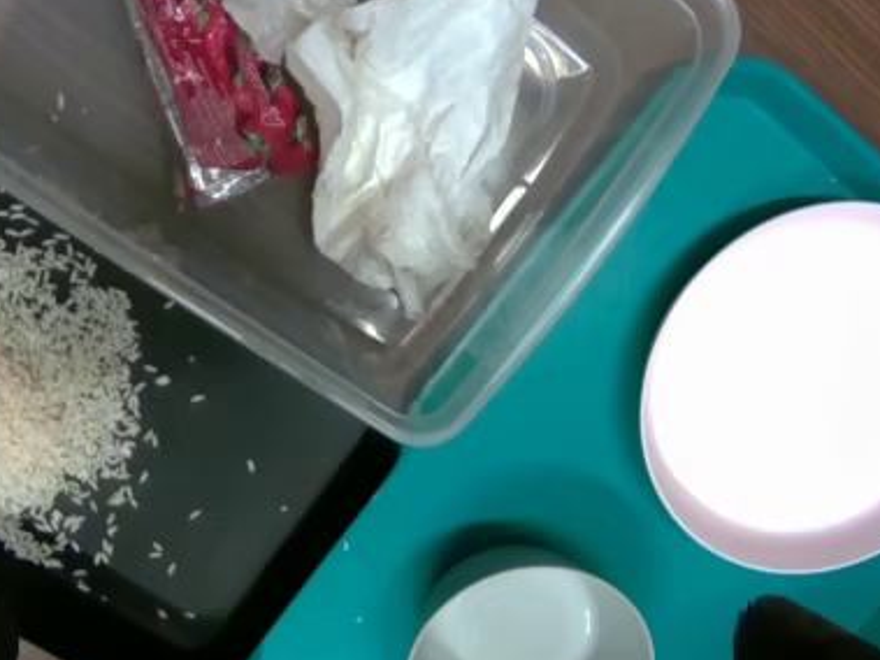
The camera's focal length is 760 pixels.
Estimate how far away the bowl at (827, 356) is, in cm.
39.1
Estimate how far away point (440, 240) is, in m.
0.324
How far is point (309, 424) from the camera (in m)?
0.373
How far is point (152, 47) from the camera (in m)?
0.303
